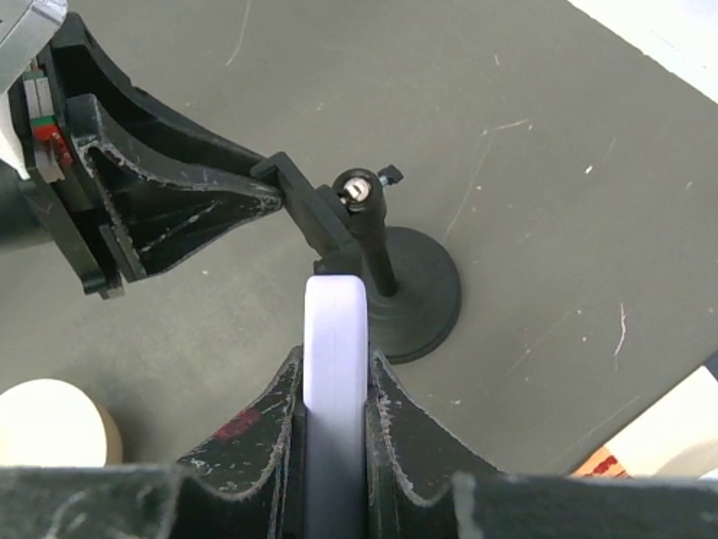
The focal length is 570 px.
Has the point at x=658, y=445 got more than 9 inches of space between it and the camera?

Yep.

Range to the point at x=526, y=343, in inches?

16.8 inches.

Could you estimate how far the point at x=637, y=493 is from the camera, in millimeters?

33 millimeters.

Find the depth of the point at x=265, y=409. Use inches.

3.9 inches.

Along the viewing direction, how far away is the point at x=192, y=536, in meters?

0.041 meters.

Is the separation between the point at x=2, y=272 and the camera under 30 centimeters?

Nope.

